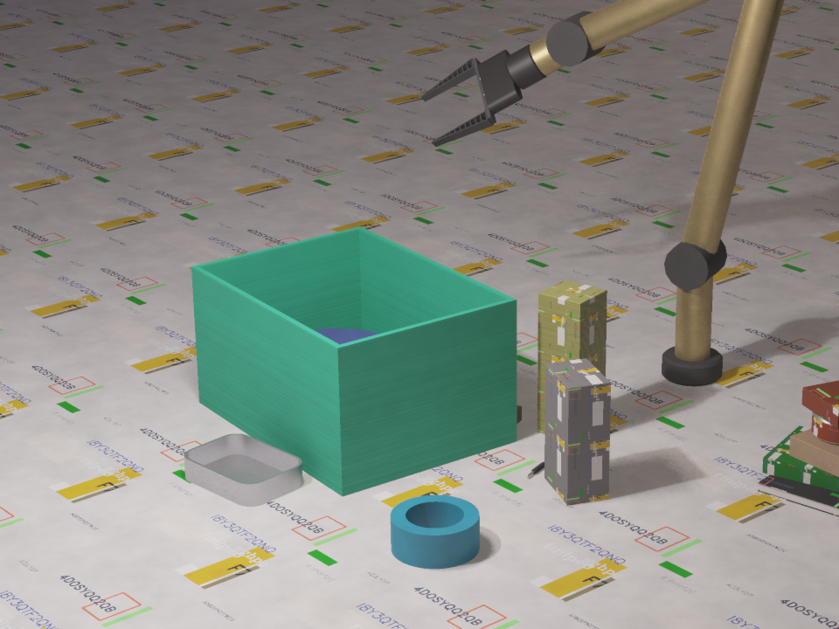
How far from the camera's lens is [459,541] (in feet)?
8.609

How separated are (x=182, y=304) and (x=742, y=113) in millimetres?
1058

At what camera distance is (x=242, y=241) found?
382.3 centimetres

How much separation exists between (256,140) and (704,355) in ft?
5.123

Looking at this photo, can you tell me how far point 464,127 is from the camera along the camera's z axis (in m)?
3.239

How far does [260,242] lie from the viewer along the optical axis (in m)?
3.817

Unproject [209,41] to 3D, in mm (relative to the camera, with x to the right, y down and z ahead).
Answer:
(-537, -698, 5277)

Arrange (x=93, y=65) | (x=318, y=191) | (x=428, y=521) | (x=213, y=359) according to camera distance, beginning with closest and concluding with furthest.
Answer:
(x=428, y=521) → (x=213, y=359) → (x=318, y=191) → (x=93, y=65)

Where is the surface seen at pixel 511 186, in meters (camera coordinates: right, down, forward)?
(0.183, -0.255, 4.108)

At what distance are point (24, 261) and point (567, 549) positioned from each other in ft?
4.775

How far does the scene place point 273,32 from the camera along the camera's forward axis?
17.569ft

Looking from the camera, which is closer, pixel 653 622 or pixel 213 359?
pixel 653 622

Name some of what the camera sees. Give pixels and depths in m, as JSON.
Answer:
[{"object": "tray", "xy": [243, 469], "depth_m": 2.904}]

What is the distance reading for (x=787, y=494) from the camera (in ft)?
9.163

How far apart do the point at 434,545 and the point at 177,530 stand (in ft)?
1.186

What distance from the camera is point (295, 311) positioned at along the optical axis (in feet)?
10.421

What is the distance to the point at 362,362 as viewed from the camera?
2.777 meters

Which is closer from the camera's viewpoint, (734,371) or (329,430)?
(329,430)
